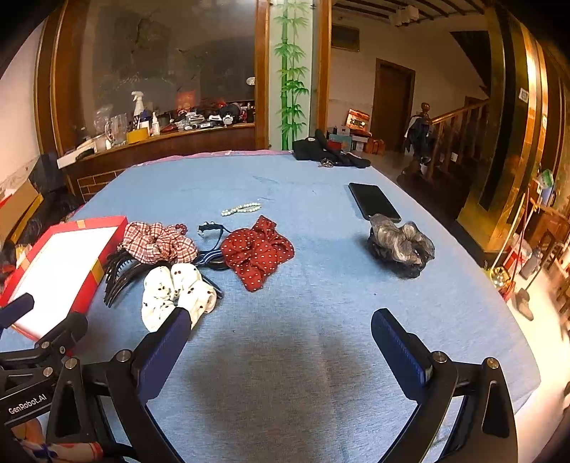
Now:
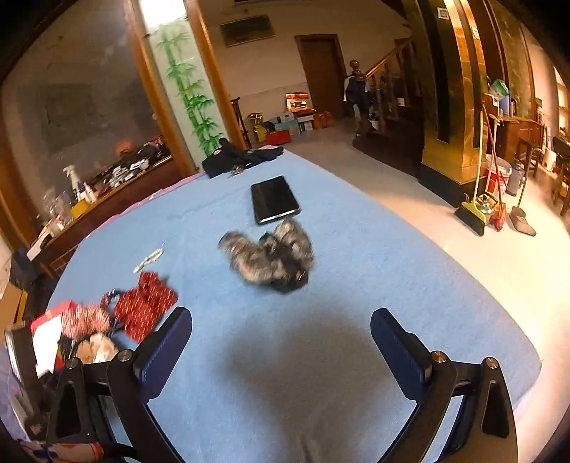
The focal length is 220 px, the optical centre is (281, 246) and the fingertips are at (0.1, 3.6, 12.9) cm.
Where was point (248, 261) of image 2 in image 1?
[401, 243]
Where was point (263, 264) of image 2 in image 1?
[408, 250]
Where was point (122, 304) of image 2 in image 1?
[236, 238]
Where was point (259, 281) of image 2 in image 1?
[406, 262]
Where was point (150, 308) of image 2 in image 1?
[275, 254]
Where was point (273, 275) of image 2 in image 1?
[416, 260]
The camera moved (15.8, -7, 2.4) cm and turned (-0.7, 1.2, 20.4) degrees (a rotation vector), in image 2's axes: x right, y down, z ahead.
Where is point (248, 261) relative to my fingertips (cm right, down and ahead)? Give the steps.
Match in image 1: (401, 243)
Lens distortion: too large to triangulate
Estimated depth ≈ 22.4 cm
Right of the camera = (x − centre x) × depth / focal length = (248 − 281) × 22.4 / 220 = -3.4 cm
Down from the camera = (y − centre y) × depth / focal length = (261 − 246) × 22.4 / 220 = 1.5 cm
From the fingertips = (right, down, depth) − fingertips = (-3.4, 1.5, 22.4) − (0.1, 3.6, 12.9) = (-3.5, -2.1, 9.5) cm
Is that point where the fingertips would close? no
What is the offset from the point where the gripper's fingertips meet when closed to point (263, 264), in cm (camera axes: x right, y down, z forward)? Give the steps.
Match in image 1: (408, 250)
Lens distortion: too large to triangulate
Estimated depth ≈ 22.2 cm
Right of the camera = (x − centre x) × depth / focal length = (263 − 281) × 22.2 / 220 = -1.8 cm
Down from the camera = (y − centre y) × depth / focal length = (264 − 246) × 22.2 / 220 = 1.8 cm
From the fingertips = (right, down, depth) − fingertips = (-1.8, 1.8, 22.2) − (0.1, 3.6, 12.9) = (-1.9, -1.8, 9.3) cm
Is that point where the fingertips would close? no
